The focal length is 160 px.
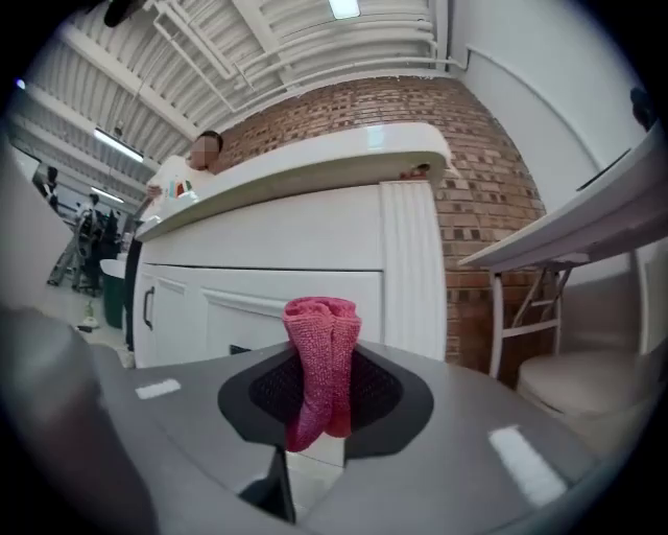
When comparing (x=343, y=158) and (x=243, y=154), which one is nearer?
(x=343, y=158)

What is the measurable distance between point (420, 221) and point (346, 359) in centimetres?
13.1

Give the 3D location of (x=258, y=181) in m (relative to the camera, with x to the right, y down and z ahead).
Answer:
(-0.087, -0.097, 0.161)

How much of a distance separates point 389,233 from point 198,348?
1.085 feet

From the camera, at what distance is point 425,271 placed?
12.4 centimetres

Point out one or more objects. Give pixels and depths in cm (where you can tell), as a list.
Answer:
- pink cloth [321,361]: 8.1 cm
- folding table [564,251]

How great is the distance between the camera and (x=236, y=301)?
0.184 meters

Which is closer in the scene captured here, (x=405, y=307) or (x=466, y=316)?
(x=405, y=307)

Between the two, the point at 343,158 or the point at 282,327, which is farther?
the point at 282,327

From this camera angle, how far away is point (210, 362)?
0.056 m

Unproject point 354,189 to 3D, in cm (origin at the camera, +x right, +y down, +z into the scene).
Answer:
(2.3, -8.1, 16.0)

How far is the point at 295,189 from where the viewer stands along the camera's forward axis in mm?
173

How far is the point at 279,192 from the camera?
180mm

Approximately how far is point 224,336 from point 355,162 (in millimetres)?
269

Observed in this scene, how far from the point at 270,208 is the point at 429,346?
23.0 cm

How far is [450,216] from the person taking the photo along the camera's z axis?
22.19 inches

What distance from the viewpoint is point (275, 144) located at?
954mm

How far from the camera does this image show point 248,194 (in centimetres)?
18.4
